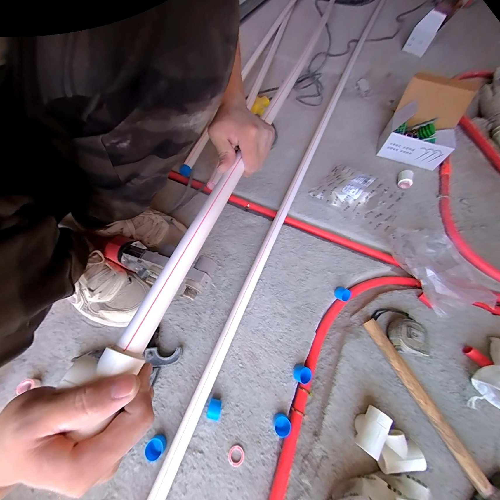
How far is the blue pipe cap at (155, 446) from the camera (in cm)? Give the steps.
Edges: (165, 435), (146, 458)
True span ≈ 4.8 cm
Span in pixels = √((165 − 146)² + (458 − 435)²) = 30 px
Focal length ≈ 220 px
Distance from the camera = focal length × true span ÷ span in pixels = 220 × 4.8 ÷ 30 = 35.2 cm
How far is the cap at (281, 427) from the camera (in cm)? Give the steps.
Edges: (278, 412), (284, 438)
True span ≈ 4.6 cm
Span in pixels = √((284 − 278)² + (438 − 412)²) = 27 px
Distance from the camera = focal length × true span ÷ span in pixels = 220 × 4.6 ÷ 27 = 37.5 cm
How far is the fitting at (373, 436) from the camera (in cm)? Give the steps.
Edges: (379, 409), (363, 450)
True span ≈ 7.3 cm
Span in pixels = √((379 − 363)² + (450 − 409)²) = 44 px
Distance from the camera = focal length × true span ÷ span in pixels = 220 × 7.3 ÷ 44 = 36.5 cm
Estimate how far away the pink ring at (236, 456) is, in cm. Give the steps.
Edges: (235, 444), (235, 468)
True span ≈ 3.9 cm
Span in pixels = 468 − 444 = 24 px
Distance from the camera = focal length × true span ÷ span in pixels = 220 × 3.9 ÷ 24 = 35.8 cm
